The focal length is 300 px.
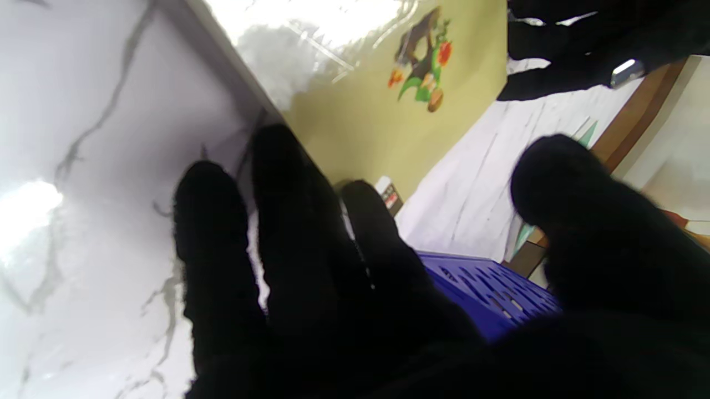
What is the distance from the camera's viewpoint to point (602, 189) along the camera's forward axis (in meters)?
0.063

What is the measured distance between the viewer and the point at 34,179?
0.079 metres

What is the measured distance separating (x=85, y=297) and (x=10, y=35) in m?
0.079

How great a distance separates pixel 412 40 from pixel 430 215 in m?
0.147

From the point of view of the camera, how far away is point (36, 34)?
0.225 ft

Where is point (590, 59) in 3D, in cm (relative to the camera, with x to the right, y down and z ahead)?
(14.0, -8.1, 17.2)

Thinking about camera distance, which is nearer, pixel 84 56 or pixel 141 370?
pixel 84 56

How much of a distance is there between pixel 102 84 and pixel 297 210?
0.205 feet

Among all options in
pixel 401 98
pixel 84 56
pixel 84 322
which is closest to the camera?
pixel 84 56

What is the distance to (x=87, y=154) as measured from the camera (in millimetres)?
85

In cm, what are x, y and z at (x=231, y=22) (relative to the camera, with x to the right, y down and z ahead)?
(-3.6, -5.4, 9.2)

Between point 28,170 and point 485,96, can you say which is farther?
point 485,96

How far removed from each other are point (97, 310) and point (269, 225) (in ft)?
0.247

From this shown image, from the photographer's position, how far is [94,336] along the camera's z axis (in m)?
0.108

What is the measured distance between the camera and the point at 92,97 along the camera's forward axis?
80mm

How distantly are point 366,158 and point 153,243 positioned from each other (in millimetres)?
99

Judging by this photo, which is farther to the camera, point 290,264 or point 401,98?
point 401,98

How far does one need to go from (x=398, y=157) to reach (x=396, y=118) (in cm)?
2.3

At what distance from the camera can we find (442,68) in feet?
0.531

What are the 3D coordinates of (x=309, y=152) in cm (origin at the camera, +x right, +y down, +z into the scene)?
(-1.6, -2.0, 12.9)

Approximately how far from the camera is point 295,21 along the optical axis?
103mm

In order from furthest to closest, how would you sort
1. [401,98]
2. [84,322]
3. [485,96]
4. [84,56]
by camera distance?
1. [485,96]
2. [401,98]
3. [84,322]
4. [84,56]

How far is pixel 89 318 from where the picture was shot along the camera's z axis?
0.104 meters
